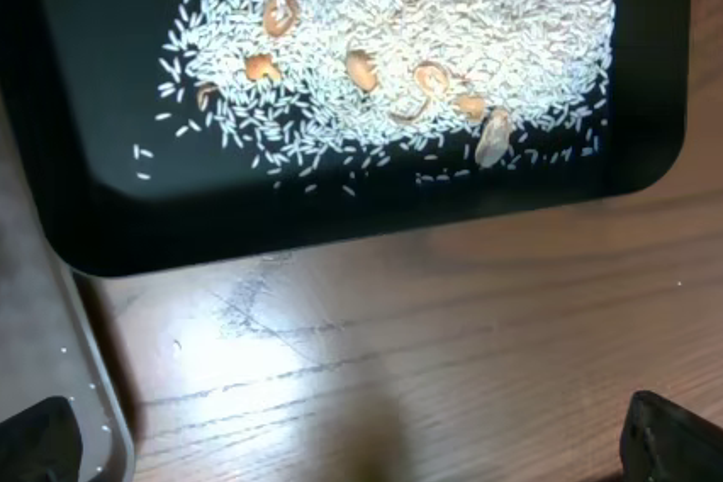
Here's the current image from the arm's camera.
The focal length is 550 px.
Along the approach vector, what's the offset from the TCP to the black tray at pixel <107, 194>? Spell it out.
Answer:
seventeen centimetres
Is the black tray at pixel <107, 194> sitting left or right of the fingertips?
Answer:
left
